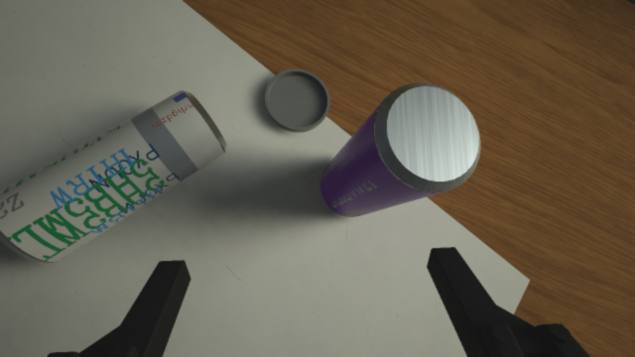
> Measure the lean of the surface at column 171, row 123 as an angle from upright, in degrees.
89 deg
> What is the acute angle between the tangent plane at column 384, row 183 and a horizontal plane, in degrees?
90 deg
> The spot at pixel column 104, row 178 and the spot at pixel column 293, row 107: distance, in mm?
150 mm
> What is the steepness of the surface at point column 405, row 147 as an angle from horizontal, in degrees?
0 deg
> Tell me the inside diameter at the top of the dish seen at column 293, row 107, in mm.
52 mm
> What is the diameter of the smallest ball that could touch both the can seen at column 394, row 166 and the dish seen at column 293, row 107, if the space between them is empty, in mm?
32 mm
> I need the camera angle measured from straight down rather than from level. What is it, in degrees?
16 deg
